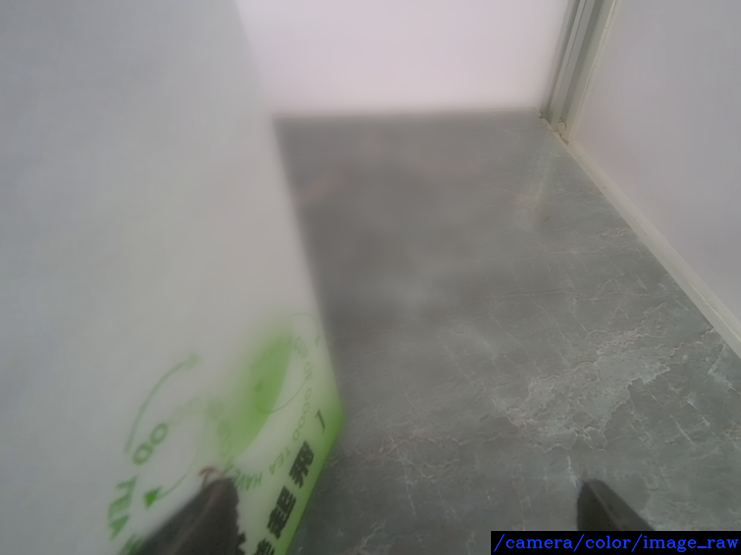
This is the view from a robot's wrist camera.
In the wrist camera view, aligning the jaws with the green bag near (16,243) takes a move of 5.2 centimetres left and 6.8 centimetres up.
